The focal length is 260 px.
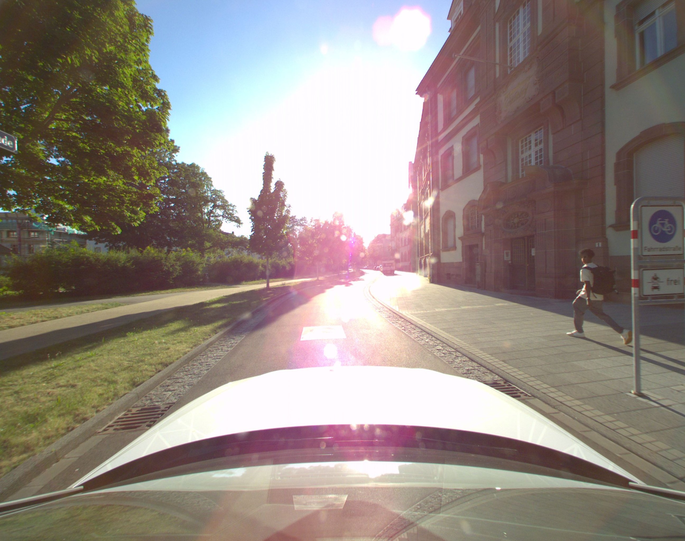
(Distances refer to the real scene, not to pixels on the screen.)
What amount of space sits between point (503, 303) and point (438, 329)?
13.2 feet

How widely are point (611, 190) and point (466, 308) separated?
5.95 metres

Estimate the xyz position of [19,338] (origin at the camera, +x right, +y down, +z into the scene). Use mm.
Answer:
(-6712, 1408, 5245)

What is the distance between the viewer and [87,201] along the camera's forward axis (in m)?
8.04

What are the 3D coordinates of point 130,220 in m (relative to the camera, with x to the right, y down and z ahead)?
(-7.70, -1.70, 9.09)

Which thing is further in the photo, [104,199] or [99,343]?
[104,199]

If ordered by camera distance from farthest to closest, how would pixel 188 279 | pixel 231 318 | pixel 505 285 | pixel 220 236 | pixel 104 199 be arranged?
pixel 220 236
pixel 188 279
pixel 505 285
pixel 104 199
pixel 231 318

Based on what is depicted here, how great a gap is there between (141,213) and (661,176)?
1714cm

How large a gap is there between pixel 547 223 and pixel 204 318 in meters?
12.2

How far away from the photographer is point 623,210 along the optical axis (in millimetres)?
7914

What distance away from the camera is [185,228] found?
47396 mm

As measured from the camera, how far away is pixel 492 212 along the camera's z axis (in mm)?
12305

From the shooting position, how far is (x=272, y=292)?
49.9 feet

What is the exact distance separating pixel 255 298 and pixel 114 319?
5.58 m

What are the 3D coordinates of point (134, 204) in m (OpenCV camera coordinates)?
(-7.40, -2.22, 8.93)

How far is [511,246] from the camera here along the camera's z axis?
39.3ft

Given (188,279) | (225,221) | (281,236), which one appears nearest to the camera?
(281,236)

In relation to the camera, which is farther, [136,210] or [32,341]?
[136,210]

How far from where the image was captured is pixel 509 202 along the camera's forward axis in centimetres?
1103

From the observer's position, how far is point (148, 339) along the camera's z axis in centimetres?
537

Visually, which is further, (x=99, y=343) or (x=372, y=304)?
(x=372, y=304)

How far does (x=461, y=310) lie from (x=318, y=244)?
21.0m

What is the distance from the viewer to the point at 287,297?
13178mm
